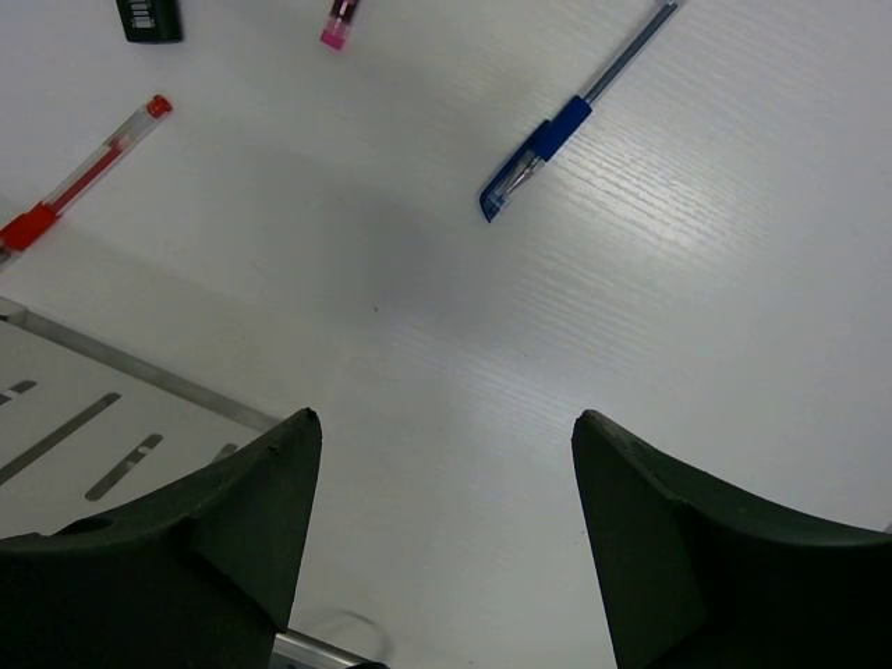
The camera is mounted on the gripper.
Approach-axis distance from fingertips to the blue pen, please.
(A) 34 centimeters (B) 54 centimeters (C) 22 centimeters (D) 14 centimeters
D
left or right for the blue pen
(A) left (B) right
B
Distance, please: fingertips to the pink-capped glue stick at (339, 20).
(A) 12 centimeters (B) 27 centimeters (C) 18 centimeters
C
